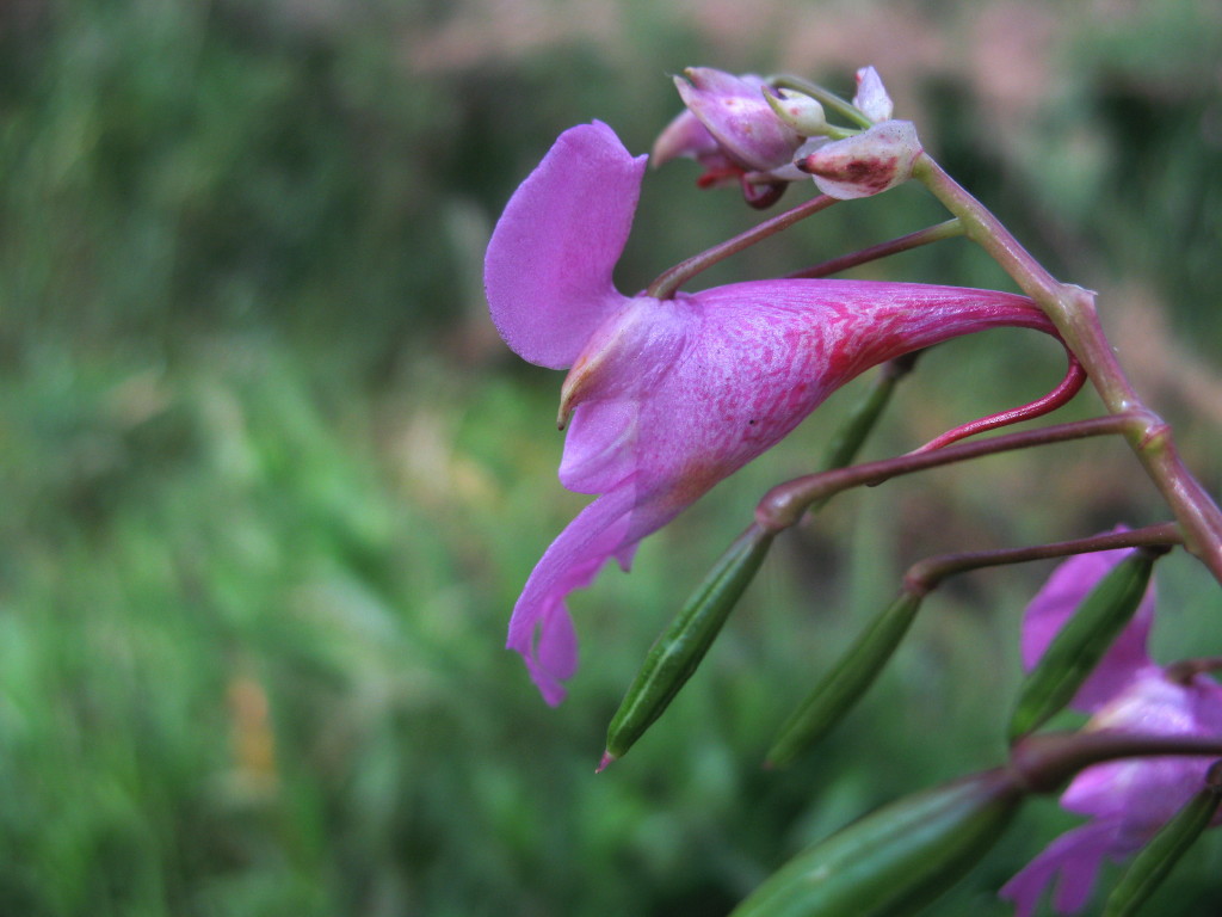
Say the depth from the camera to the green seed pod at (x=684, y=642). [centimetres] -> 8.4
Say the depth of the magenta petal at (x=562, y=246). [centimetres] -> 8.4
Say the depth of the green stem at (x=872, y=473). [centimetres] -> 7.9
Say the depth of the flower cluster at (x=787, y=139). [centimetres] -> 8.8
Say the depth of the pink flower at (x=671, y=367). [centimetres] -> 8.6
